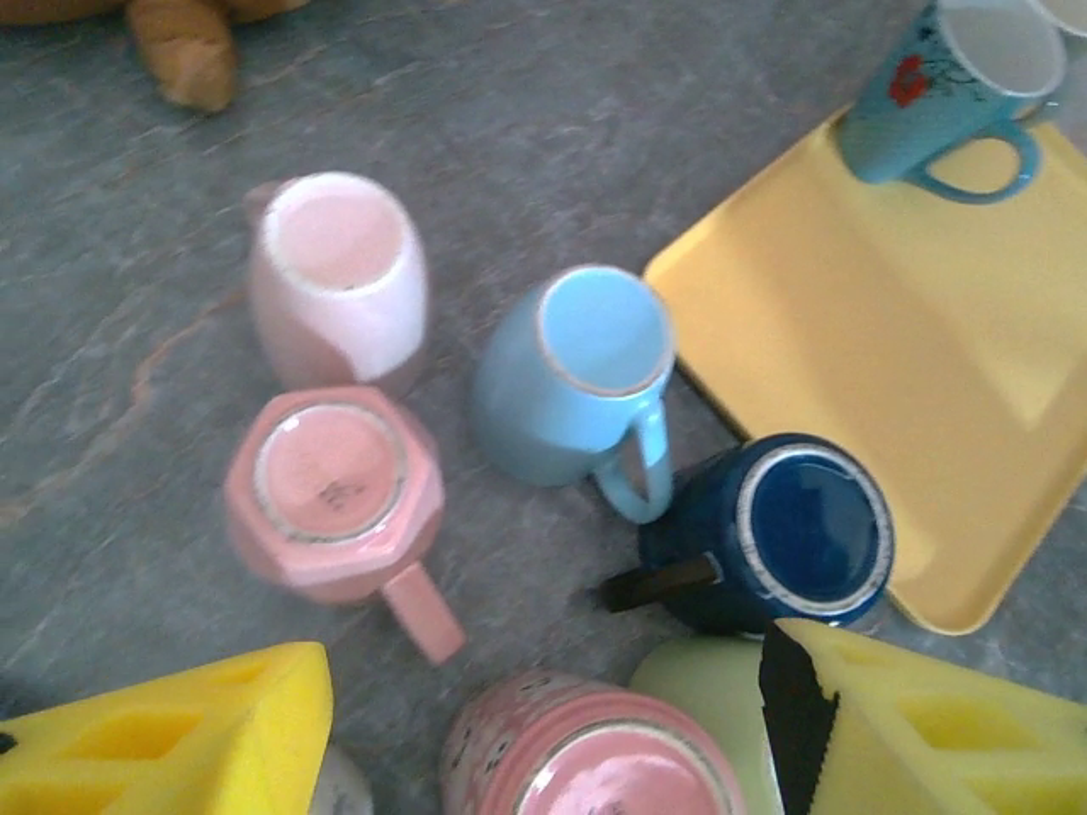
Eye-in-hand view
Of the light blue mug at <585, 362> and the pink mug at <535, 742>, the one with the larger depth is the light blue mug.
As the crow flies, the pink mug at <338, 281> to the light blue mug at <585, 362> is 9.5 centimetres.
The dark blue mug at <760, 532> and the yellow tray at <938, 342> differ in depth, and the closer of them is the dark blue mug.
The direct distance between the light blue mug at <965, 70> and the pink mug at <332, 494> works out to 38.5 centimetres.
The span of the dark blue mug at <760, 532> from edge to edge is 7.9 centimetres.
